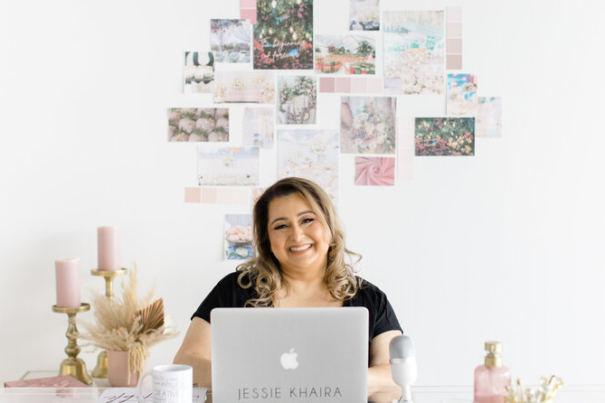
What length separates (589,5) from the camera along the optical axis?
287cm

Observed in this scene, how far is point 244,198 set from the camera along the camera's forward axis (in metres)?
2.85

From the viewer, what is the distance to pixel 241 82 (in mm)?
2836

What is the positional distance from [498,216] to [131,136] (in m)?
1.45

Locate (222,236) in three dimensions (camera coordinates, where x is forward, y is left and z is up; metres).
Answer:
(2.85, 0.31, -0.13)

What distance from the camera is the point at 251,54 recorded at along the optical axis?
2.84 m

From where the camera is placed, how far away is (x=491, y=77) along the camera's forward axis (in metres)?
2.86

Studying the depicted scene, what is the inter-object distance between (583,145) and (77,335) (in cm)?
203

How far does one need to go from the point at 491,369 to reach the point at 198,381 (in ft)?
2.95

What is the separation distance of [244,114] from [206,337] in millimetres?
951

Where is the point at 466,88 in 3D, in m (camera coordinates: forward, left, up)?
(2.85, -0.63, 0.43)

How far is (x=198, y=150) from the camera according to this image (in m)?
2.83

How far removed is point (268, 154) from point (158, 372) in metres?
1.46

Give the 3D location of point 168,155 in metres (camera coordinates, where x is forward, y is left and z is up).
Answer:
(2.83, 0.51, 0.17)

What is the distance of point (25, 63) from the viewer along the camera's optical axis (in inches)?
110

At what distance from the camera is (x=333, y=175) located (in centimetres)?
285

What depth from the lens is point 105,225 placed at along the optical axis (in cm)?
283

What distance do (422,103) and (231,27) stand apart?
0.79 metres
